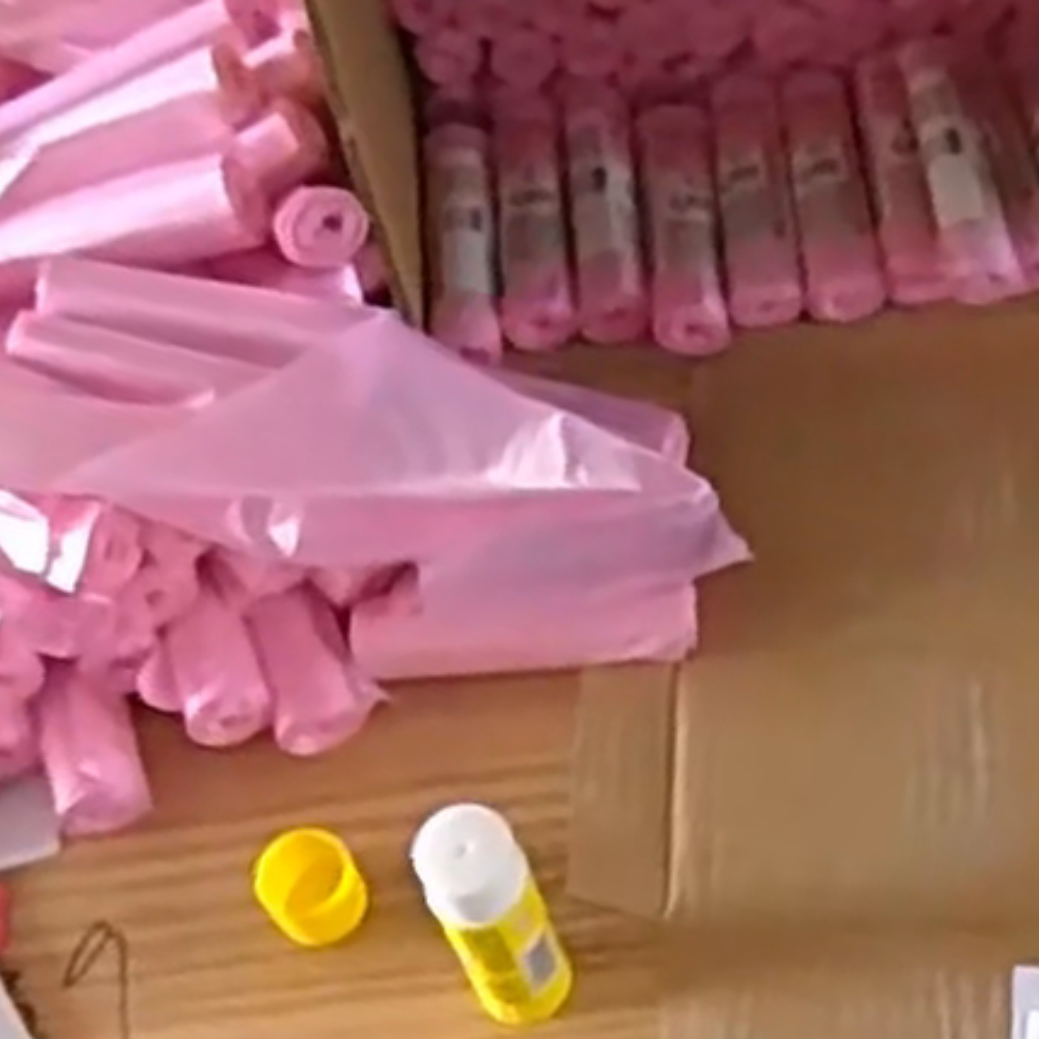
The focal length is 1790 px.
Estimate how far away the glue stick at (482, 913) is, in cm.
52.6
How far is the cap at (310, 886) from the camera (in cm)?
57.6
